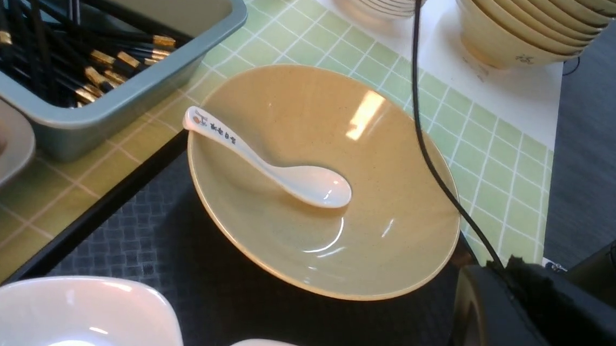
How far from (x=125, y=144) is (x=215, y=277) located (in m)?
0.147

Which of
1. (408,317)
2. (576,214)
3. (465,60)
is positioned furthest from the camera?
(576,214)

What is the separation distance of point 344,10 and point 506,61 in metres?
0.248

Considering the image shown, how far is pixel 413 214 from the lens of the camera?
0.411 metres

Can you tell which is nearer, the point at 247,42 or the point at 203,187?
the point at 203,187

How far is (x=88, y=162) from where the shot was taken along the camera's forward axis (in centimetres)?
41.0

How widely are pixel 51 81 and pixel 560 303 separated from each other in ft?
1.359

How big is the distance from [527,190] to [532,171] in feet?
0.139

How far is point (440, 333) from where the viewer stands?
414mm

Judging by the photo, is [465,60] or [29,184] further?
[465,60]

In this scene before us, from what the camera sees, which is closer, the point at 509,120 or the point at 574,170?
the point at 509,120

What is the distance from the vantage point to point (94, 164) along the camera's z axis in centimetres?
41.1

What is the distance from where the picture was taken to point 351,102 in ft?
1.492

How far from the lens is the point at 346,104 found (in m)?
0.455

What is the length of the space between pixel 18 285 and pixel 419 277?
0.259 meters

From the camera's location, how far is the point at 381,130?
451 mm

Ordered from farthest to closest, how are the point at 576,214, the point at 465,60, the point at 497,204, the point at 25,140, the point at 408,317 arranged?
1. the point at 576,214
2. the point at 465,60
3. the point at 497,204
4. the point at 408,317
5. the point at 25,140

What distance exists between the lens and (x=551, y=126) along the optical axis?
2.301 ft

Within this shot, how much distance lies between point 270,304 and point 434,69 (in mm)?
445

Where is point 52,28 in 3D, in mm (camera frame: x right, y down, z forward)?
(-227, -129, 443)

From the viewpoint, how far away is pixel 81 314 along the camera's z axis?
317 millimetres

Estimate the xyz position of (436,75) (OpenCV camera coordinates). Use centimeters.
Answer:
(17.9, -13.7, 68.1)

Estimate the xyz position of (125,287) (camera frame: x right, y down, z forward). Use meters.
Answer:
(-0.119, 0.075, 0.321)
